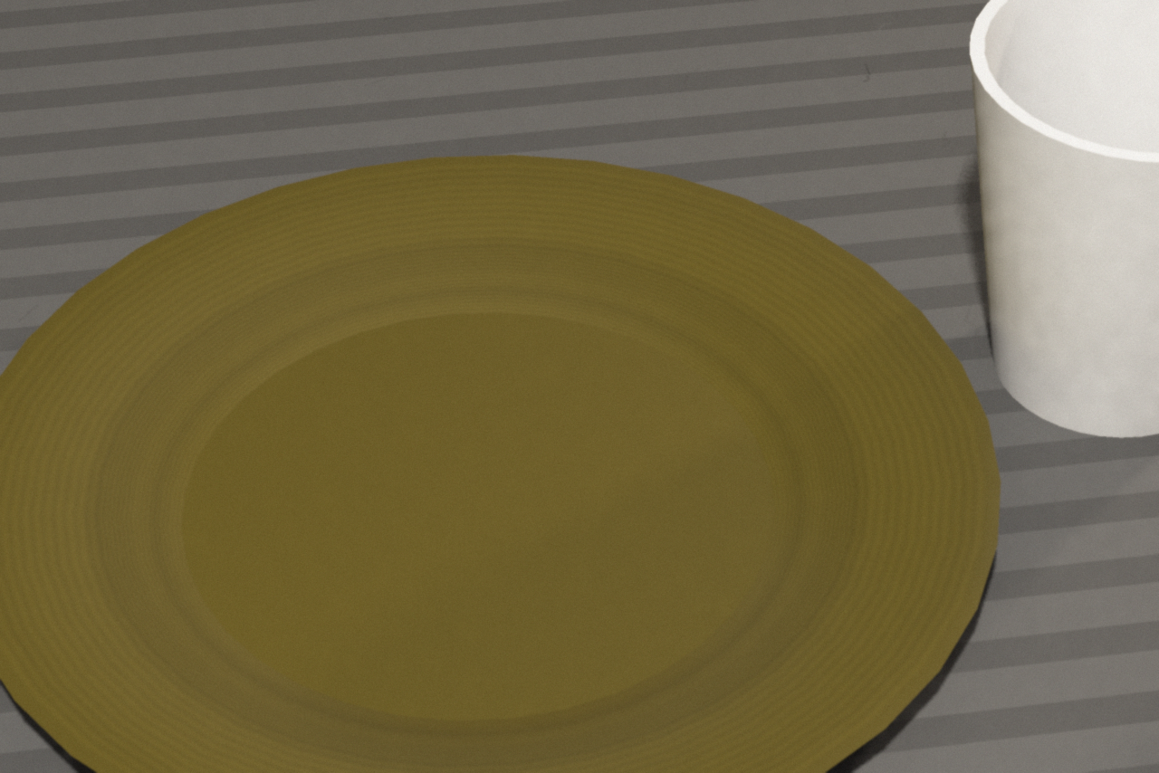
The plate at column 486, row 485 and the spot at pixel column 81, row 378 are 0.095 m apart.
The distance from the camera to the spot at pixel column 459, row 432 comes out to 0.653 m.
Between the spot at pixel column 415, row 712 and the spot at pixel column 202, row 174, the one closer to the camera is the spot at pixel column 415, row 712.
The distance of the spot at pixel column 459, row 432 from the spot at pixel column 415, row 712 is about 0.084 m.
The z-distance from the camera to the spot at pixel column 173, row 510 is 0.634 m.
